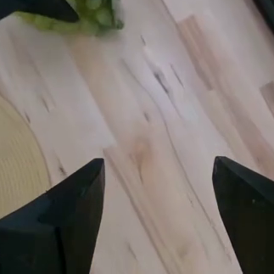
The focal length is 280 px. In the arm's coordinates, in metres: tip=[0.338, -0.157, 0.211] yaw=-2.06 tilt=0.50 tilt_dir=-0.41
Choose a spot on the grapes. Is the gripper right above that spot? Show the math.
Grapes: at (81, 2)
Where the gripper would land: (148, 165)
Gap right in the picture: about -0.077 m
Gap up in the picture: about 0.187 m
Picture right, in the arm's axes = (cos(yaw), sin(yaw)) = (cos(-2.06), sin(-2.06)) = (-0.470, -0.883)
Picture up, in the arm's axes = (-sin(yaw), cos(yaw)) = (0.883, -0.470)
Move = gap right * picture right + gap up * picture up = -0.077 * (-0.470, -0.883) + 0.187 * (0.883, -0.470) = (0.201, -0.020) m
New position = tip + move = (0.338, -0.157) + (0.201, -0.020) = (0.539, -0.177) m
Length of the move = sqrt(0.201^2 + (-0.020)^2) = 0.202 m
Lined up (within 0.02 m)? 0.202 >= 0.02, so no
